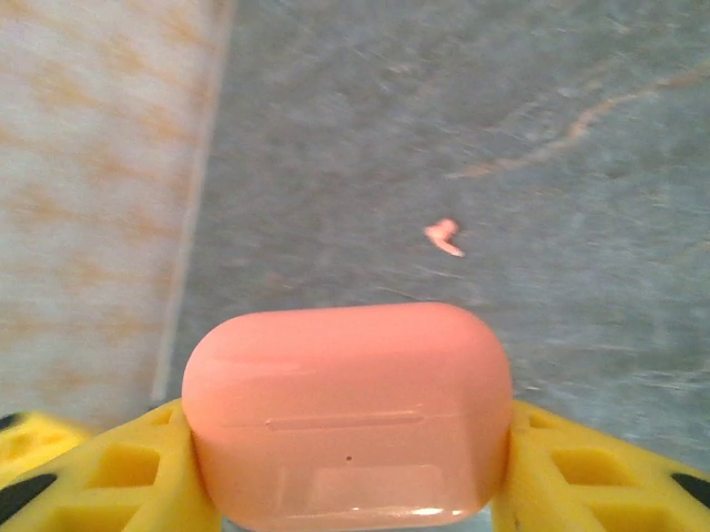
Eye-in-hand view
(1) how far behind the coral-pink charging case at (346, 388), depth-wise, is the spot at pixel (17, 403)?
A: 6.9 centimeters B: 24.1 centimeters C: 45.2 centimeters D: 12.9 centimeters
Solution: C
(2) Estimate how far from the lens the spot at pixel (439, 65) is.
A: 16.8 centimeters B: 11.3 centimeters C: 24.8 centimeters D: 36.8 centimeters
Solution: D
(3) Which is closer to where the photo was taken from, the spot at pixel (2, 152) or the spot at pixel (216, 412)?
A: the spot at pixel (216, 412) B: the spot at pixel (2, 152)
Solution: A
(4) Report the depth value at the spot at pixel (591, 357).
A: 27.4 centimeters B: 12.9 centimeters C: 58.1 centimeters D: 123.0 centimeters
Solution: A
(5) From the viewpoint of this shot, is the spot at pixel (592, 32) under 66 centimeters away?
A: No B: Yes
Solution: B
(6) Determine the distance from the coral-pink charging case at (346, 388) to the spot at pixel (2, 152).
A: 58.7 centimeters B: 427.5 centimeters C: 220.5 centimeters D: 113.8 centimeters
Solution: A
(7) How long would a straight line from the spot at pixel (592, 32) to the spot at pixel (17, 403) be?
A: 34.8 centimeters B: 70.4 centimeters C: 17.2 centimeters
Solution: B
